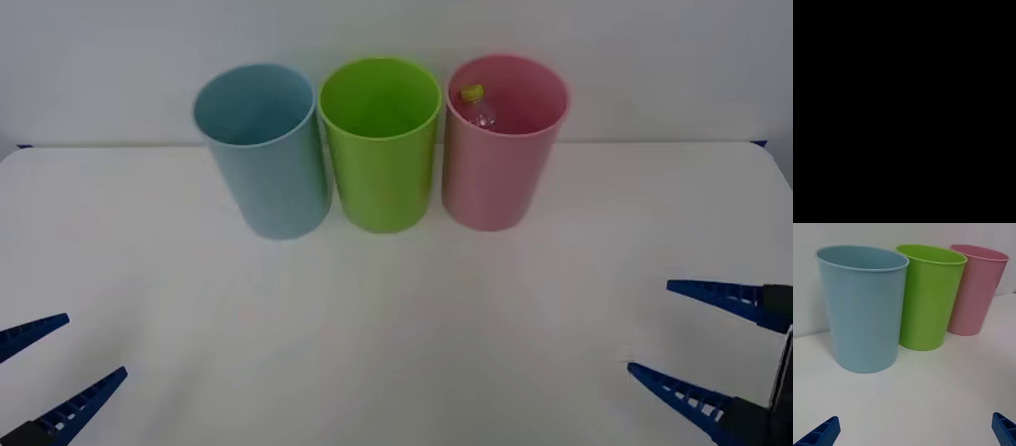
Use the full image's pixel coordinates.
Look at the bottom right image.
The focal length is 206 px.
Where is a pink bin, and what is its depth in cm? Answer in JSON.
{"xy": [976, 291], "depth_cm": 53.8}
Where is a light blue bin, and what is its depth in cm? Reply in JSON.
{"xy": [861, 306], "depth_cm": 33.0}
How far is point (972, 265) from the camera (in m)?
0.497
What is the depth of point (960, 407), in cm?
40.6
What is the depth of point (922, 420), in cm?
36.9
